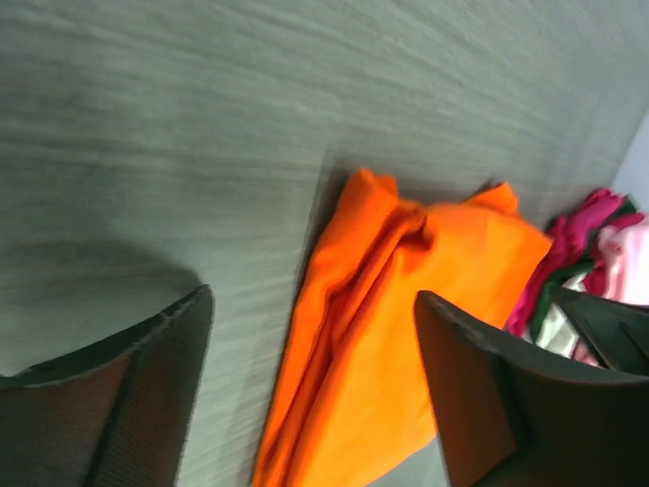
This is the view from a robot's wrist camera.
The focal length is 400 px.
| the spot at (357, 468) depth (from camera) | 0.25 m |
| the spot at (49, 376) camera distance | 0.07 m |
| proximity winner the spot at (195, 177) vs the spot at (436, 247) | the spot at (195, 177) |
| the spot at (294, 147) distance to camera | 0.16 m |
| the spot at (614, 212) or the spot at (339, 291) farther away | the spot at (614, 212) |
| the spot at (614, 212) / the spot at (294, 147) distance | 0.54 m |
